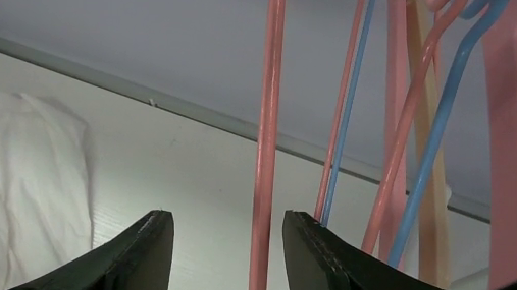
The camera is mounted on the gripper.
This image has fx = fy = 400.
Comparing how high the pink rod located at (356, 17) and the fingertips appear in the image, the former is higher.
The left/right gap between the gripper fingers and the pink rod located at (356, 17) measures 12 centimeters to the right.
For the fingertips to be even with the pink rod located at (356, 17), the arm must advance 26 centimeters.
